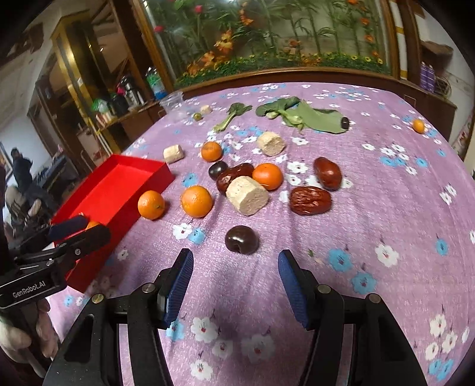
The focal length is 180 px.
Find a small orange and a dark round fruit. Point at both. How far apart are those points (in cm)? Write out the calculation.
Small orange: at (267, 175), depth ≈ 19.3 cm
Dark round fruit: at (220, 166), depth ≈ 23.1 cm
Offset in the image plane ≈ 5.7 cm
Depth offset = 23.1 - 19.3 = 3.8 cm
Total distance = √(offset in the image plane² + depth offset²) = √(5.7² + 3.8²) = 6.9 cm
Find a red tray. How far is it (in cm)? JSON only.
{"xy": [107, 196], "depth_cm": 29.8}
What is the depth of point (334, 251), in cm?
13.9
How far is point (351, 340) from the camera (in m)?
0.085
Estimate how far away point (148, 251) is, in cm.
19.1
